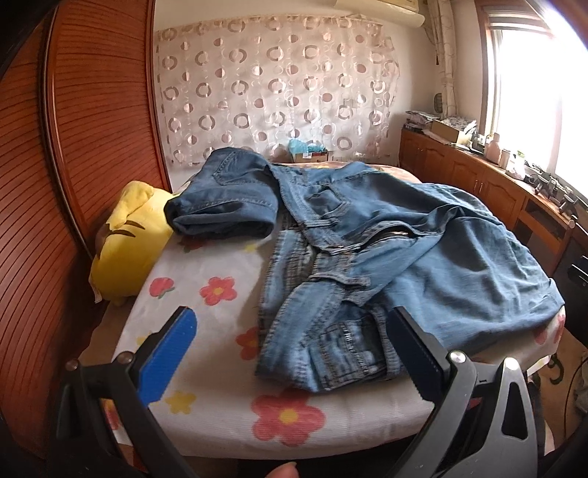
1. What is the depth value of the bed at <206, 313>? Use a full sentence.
The bed at <206, 313> has a depth from the camera of 221 millimetres.
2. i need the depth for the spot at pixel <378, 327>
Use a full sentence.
The camera depth at the spot at pixel <378, 327> is 184 millimetres.
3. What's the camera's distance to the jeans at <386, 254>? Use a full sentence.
The depth of the jeans at <386, 254> is 242 millimetres.
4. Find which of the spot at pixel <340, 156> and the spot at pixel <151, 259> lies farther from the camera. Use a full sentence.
For the spot at pixel <340, 156> versus the spot at pixel <151, 259>, the deeper object is the spot at pixel <340, 156>.
